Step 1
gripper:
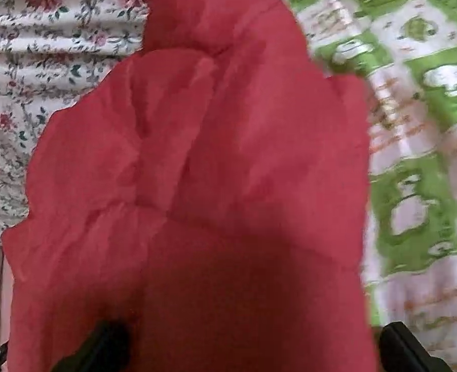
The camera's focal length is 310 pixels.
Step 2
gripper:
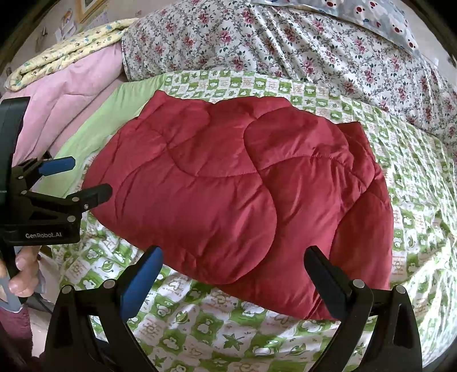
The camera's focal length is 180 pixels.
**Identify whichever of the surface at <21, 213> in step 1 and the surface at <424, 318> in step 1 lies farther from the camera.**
The surface at <21, 213> in step 1 is further.

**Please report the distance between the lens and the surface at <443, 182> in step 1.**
Looks like 9.9 centimetres.

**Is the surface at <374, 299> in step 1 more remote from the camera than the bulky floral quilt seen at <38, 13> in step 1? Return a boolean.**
False

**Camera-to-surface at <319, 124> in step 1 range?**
Somewhere near 10.6 centimetres.

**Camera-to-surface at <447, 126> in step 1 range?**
10.3 centimetres or so.

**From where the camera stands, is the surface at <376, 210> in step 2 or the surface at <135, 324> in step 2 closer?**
The surface at <376, 210> in step 2 is nearer the lens.

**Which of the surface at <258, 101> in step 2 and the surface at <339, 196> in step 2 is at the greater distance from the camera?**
Looks like the surface at <258, 101> in step 2.

